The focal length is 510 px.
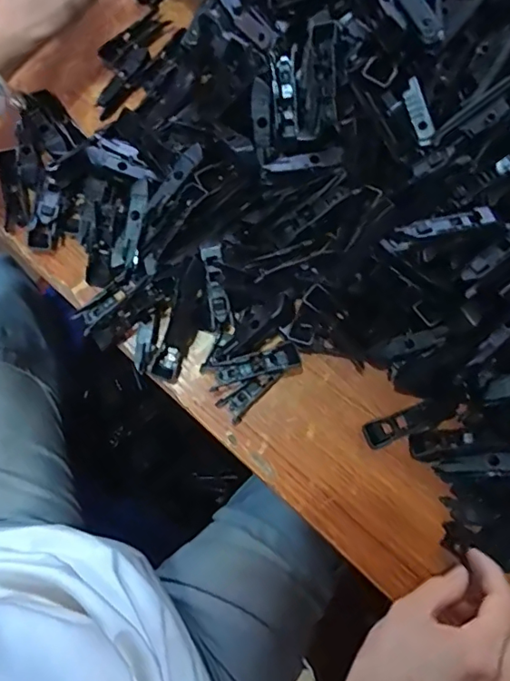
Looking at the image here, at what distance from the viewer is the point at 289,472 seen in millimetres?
381

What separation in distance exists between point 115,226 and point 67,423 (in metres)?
0.52

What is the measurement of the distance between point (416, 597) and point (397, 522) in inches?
2.32

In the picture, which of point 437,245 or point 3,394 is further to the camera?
point 3,394

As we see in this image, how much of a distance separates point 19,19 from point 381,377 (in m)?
0.36

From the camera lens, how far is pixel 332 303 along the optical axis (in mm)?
377

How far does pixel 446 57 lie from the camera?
33.5 cm

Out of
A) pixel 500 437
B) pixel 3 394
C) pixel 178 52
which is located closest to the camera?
pixel 500 437

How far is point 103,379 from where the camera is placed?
32.11 inches

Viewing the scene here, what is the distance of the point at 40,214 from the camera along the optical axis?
37.7 cm

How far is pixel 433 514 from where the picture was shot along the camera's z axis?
37.8cm

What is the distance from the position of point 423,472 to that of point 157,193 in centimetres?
28.2

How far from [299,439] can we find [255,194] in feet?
0.61

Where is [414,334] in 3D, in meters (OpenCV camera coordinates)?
(0.112, -0.005, 0.366)

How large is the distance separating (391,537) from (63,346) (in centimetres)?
58.1

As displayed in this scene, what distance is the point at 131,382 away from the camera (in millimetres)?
812

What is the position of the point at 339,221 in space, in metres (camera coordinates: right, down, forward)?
(0.060, -0.086, 0.365)

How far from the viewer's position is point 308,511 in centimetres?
37.8

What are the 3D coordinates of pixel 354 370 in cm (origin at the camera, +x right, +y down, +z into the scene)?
(7.5, 2.3, 39.5)

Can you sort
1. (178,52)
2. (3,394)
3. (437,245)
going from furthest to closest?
(3,394) > (178,52) > (437,245)

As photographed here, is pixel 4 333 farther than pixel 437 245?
Yes

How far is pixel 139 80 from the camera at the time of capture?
0.41 meters
